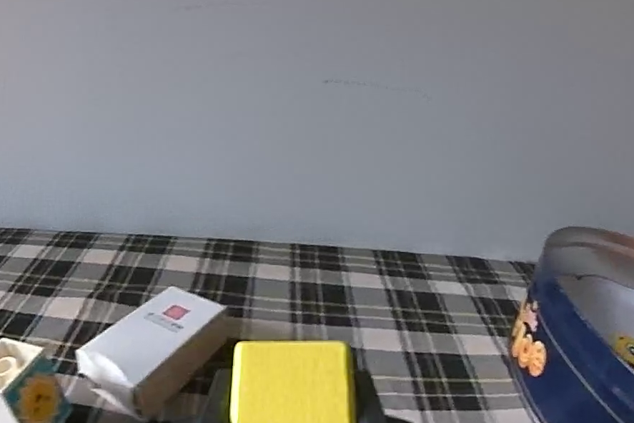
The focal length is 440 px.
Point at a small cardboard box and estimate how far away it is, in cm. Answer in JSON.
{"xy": [148, 354], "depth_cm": 20.2}
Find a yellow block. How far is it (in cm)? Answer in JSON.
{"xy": [291, 390], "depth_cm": 9.8}
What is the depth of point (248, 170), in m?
0.347
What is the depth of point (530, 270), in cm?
37.5
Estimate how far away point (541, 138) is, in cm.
33.3
